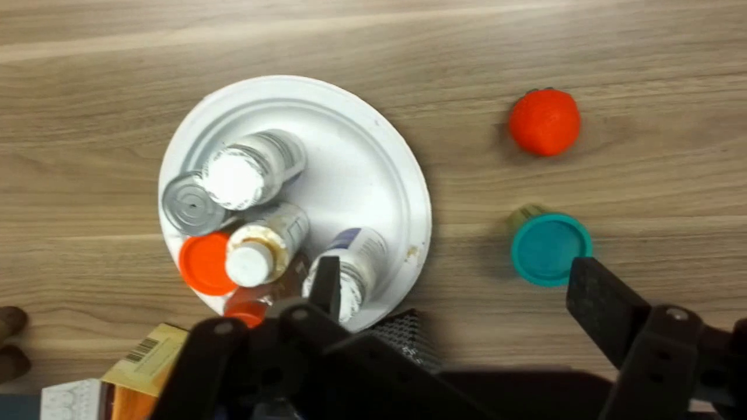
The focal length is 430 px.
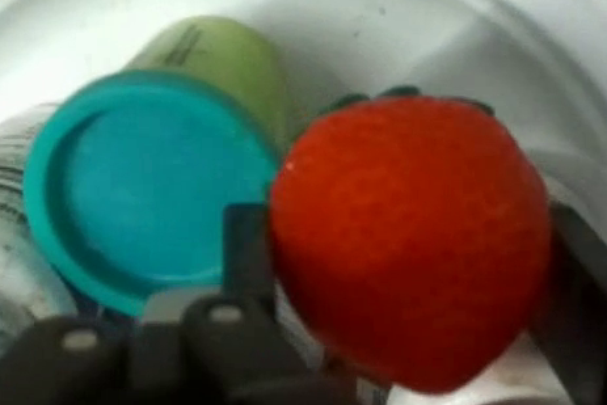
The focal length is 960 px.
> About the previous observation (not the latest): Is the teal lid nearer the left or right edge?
right
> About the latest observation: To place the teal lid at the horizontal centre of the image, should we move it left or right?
right
